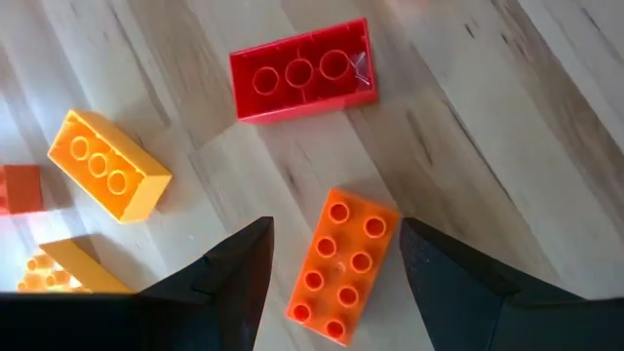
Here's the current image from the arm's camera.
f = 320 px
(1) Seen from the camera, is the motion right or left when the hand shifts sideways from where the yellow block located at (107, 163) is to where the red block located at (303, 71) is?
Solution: right
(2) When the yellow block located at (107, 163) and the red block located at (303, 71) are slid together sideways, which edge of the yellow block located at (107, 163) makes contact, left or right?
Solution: right
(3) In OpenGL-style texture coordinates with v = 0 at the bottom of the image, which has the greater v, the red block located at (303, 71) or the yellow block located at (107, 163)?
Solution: the red block
